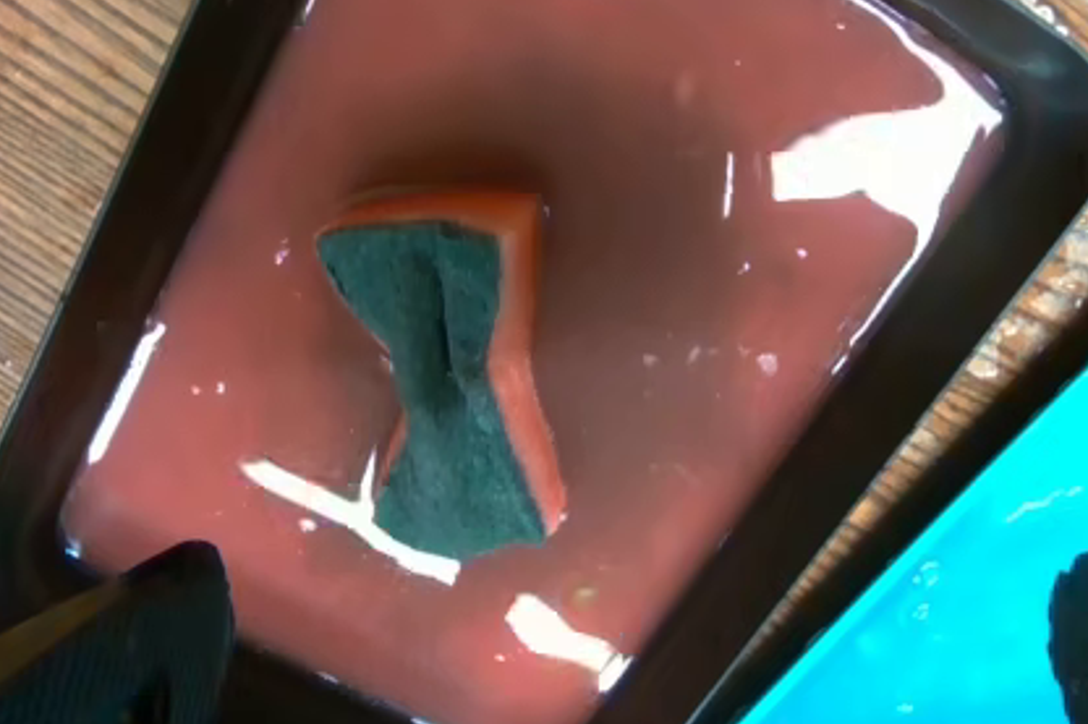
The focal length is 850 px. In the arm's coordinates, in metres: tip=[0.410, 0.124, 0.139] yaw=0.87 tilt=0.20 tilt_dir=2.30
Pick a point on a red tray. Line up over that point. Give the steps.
Red tray: pixel (668, 210)
Going straight down, the gripper lands at: (627, 280)
Error right in the picture: about 0.010 m
Error up in the picture: about 0.019 m
Picture right, in the arm's axes = (cos(yaw), sin(yaw)) = (cos(0.87), sin(0.87)) = (0.645, 0.764)
Picture up, in the arm's axes = (-sin(yaw), cos(yaw)) = (-0.764, 0.645)
Move = error right * picture right + error up * picture up = 0.010 * (0.645, 0.764) + 0.019 * (-0.764, 0.645) = (-0.008, 0.020) m
Goal = tip + move = (0.410, 0.124) + (-0.008, 0.020) = (0.402, 0.144) m
Distance to move = sqrt((-0.008)^2 + 0.020^2) = 0.022 m
Lined up to begin with (within 0.02 m)? 0.022 >= 0.02, so no
